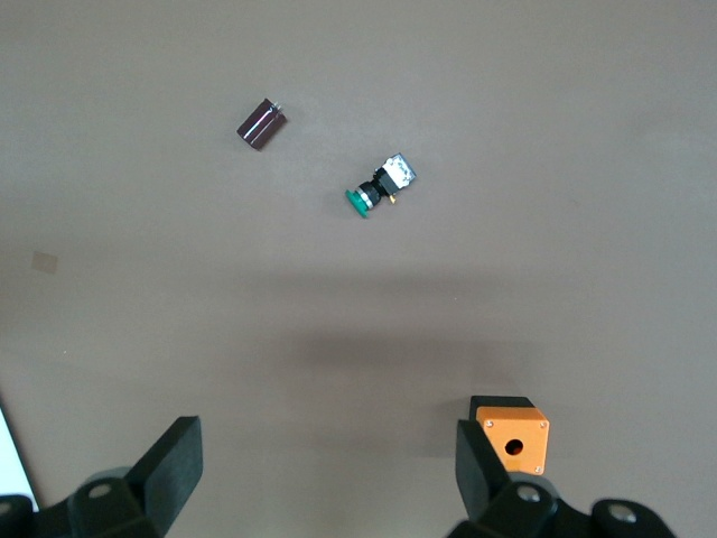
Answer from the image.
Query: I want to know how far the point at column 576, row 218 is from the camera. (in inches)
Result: 20.7 in
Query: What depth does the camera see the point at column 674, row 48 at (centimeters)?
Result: 49.4 cm
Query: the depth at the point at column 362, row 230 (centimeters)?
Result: 52.6 cm
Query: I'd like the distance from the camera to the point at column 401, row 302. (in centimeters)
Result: 54.1 cm
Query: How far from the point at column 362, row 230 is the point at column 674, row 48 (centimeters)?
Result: 41.6 cm
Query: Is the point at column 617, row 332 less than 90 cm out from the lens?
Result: yes
